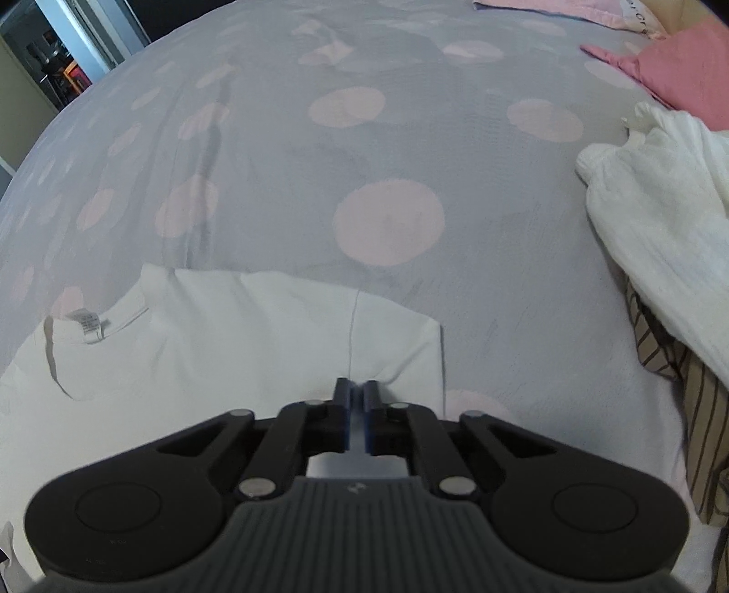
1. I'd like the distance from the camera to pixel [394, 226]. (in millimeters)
roughly 210 millimeters
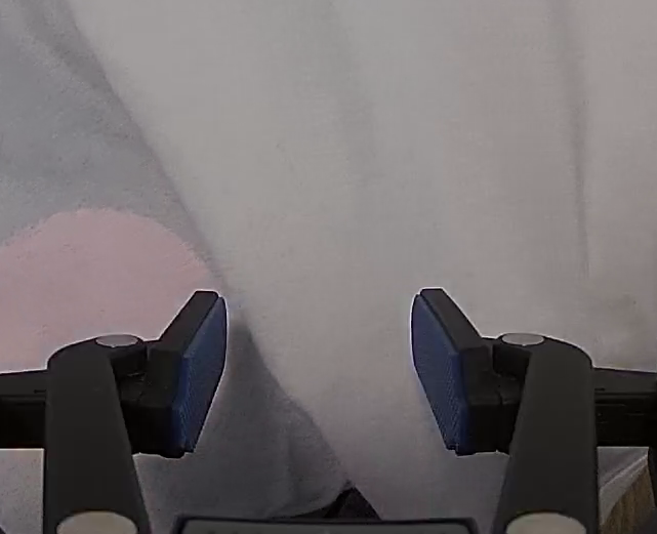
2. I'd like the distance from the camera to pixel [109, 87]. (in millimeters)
roughly 198 millimeters
